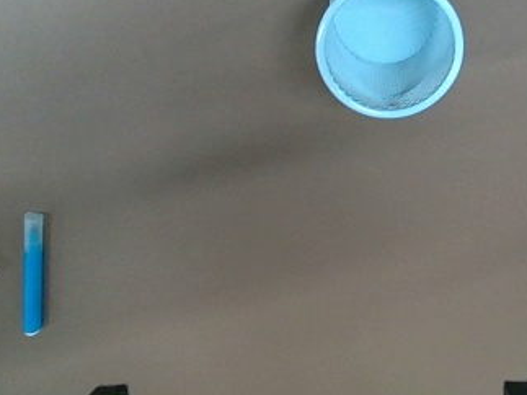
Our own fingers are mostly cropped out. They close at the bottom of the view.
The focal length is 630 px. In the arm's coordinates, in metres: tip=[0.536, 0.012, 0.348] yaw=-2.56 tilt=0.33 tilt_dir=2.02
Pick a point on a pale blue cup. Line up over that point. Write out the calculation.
Pale blue cup: pixel (390, 39)
Spot straight below the gripper: (359, 48)
Gap right in the image ≈ 0.023 m
Gap up in the image ≈ 0.006 m
Image right, in the arm's axes = (cos(yaw), sin(yaw)) = (cos(-2.56), sin(-2.56)) = (-0.836, -0.549)
Image up, in the arm's axes = (-sin(yaw), cos(yaw)) = (0.549, -0.836)
Move = gap right × image right + gap up × image up = 0.023 × (-0.836, -0.549) + 0.006 × (0.549, -0.836) = (-0.016, -0.018) m
New position = tip + move = (0.536, 0.012) + (-0.016, -0.018) = (0.520, -0.006) m
Length of the move = √((-0.016)² + (-0.018)²) = 0.024 m
Lined up already (within 0.02 m)? 0.024 ≥ 0.02, so no
